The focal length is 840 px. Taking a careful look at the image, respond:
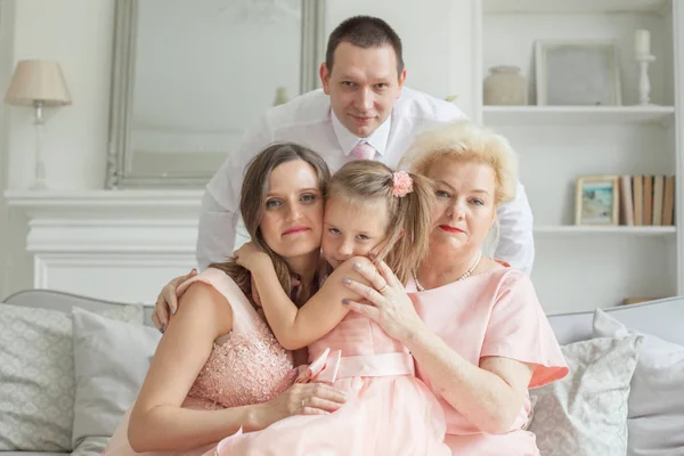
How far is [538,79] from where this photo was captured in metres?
4.29

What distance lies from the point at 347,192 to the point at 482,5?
117 inches

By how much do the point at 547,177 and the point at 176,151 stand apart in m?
1.89

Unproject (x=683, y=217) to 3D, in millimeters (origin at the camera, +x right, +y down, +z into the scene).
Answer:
(1639, -52, 4043)

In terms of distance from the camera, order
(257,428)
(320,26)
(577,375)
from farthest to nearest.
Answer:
(320,26), (577,375), (257,428)

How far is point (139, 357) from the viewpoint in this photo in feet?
8.84

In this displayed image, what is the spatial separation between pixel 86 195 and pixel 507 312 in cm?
272

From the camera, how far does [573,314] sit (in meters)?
2.78

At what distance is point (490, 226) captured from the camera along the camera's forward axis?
1.82 m

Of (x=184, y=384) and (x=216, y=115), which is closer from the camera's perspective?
(x=184, y=384)

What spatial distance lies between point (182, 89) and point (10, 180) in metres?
0.94

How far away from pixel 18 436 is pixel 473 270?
1.62 metres

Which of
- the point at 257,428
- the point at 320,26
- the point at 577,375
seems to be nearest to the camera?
the point at 257,428

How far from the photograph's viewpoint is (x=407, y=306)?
1.63 m

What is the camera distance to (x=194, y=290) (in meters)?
1.66

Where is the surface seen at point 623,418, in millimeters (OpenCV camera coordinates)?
(815, 554, 2443)

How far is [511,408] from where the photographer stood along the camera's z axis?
62.7 inches

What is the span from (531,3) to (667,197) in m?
1.19

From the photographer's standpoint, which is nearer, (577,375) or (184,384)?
(184,384)

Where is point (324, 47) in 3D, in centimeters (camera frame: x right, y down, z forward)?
(-9, -87, 407)

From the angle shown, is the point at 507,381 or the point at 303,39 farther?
the point at 303,39

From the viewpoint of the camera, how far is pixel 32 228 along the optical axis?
404 cm

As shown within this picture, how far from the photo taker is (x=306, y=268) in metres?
1.75
